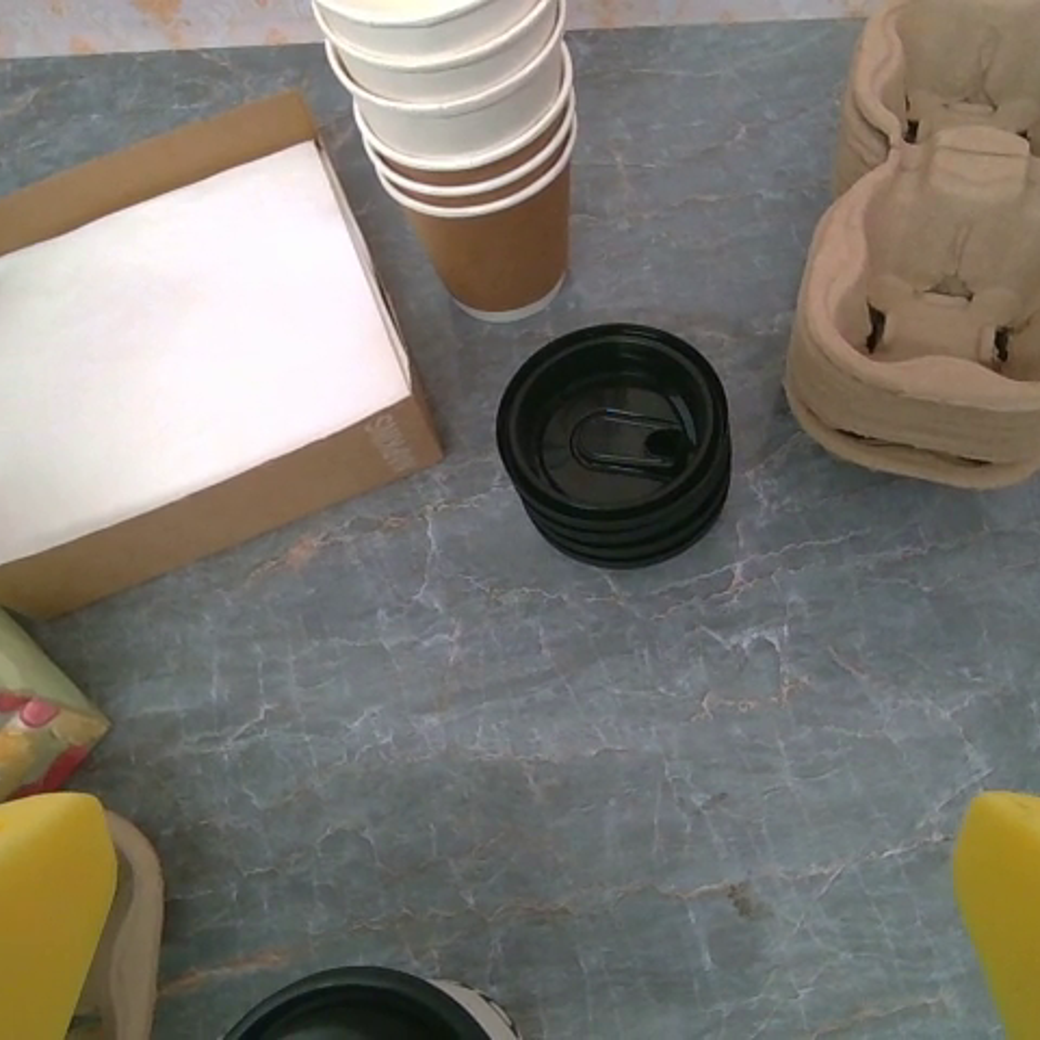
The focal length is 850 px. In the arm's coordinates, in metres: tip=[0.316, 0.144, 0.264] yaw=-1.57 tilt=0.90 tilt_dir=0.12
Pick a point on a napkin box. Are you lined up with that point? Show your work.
Napkin box: pixel (152, 347)
Going straight down, the gripper lands at: (633, 882)
Gap right in the image ≈ -0.219 m
Gap up in the image ≈ 0.239 m
Image right, in the arm's axes = (cos(yaw), sin(yaw)) = (cos(-1.57), sin(-1.57)) = (0.001, -1.000)
Image up, in the arm's axes = (-sin(yaw), cos(yaw)) = (1.000, 0.001)
Move = gap right × image right + gap up × image up = -0.219 × (0.001, -1.000) + 0.239 × (1.000, 0.001) = (0.239, 0.219) m
New position = tip + move = (0.316, 0.144) + (0.239, 0.219) = (0.555, 0.363) m
Length of the move = √(0.239² + 0.219²) = 0.324 m
Lined up (within 0.02 m)? 0.324 ≥ 0.02, so no
